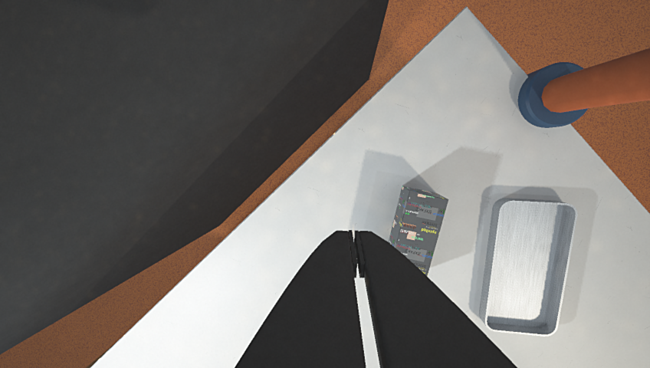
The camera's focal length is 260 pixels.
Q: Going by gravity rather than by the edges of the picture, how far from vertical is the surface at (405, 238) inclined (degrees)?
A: 90
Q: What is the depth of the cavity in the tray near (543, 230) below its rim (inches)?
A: 0.7
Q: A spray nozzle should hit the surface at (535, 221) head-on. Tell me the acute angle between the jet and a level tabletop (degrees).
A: 90
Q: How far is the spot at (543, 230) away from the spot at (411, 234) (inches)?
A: 8.8
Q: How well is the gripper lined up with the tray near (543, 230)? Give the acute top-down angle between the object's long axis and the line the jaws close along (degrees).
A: 89
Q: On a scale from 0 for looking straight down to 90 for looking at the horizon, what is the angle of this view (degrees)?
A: 10
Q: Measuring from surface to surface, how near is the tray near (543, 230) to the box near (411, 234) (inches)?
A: 3.6
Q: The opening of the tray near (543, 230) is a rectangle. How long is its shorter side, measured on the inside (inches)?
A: 4.1
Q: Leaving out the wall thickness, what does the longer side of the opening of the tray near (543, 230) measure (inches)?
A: 8.4
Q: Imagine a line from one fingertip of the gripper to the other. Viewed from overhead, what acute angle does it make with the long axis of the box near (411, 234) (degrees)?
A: 79
